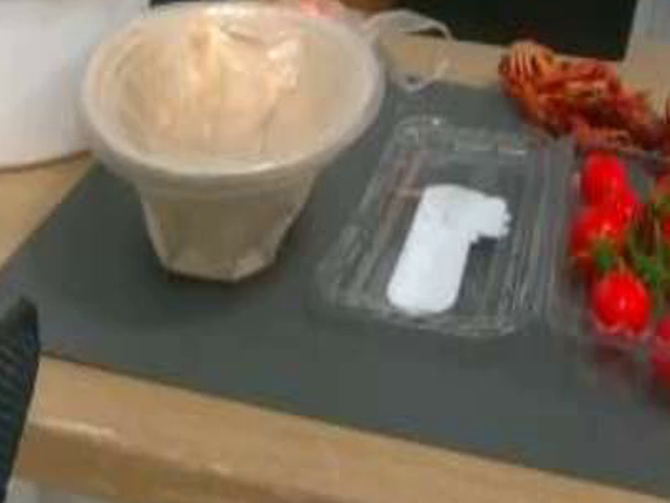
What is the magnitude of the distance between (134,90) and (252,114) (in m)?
0.08

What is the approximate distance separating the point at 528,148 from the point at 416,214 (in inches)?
4.33

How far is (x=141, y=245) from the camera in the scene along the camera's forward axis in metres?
0.43

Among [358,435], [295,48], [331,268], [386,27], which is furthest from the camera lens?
[386,27]

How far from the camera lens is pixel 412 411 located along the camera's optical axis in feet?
1.13

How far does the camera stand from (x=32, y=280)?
0.39 m

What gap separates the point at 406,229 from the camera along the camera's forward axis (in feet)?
1.51

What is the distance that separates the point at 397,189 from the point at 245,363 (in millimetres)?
169

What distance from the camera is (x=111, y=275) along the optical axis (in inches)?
15.91

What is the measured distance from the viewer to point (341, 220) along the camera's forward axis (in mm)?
470

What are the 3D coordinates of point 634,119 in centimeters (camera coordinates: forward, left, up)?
(58.1, -21.3, 7.0)

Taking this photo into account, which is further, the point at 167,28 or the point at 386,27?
the point at 386,27

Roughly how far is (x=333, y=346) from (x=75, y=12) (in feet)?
0.71

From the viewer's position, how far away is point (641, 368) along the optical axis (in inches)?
14.22

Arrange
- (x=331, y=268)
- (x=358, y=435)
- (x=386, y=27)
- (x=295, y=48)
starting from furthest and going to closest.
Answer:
(x=386, y=27) > (x=295, y=48) > (x=331, y=268) > (x=358, y=435)

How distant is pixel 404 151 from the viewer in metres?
0.53

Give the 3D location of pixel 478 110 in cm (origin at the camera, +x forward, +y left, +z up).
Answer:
(63.8, -11.3, 8.4)

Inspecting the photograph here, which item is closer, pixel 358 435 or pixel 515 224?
pixel 358 435

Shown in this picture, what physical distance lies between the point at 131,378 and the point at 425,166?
0.24 metres

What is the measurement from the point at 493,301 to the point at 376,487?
122mm

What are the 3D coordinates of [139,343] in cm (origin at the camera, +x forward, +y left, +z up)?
(36.2, 8.8, -3.1)

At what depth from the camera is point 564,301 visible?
37.8 centimetres
